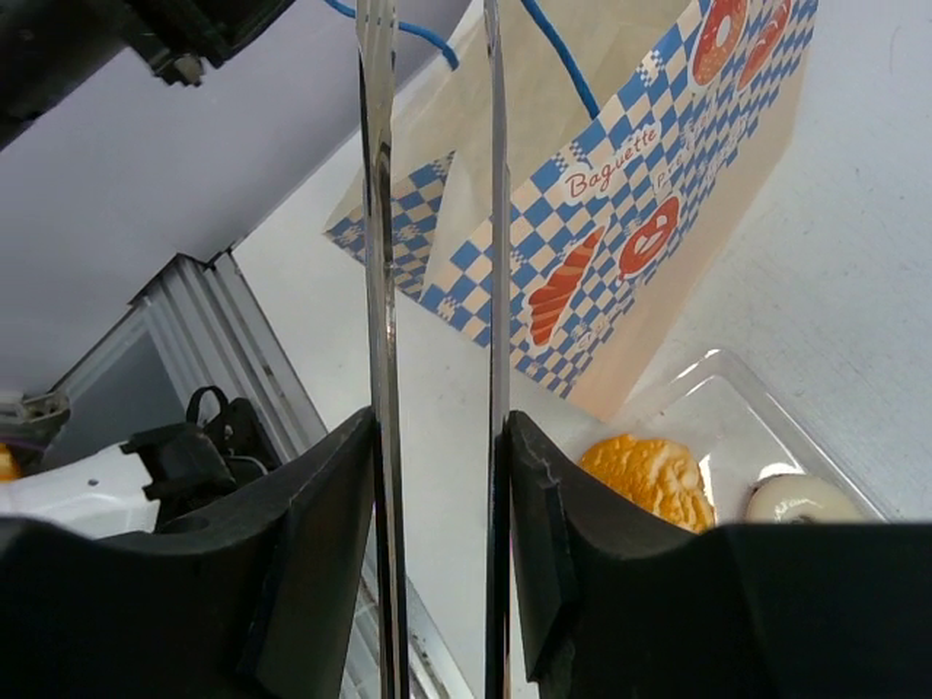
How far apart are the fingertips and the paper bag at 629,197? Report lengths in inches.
~7.4 inches
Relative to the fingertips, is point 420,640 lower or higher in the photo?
lower
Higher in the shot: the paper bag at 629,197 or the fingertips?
the paper bag at 629,197
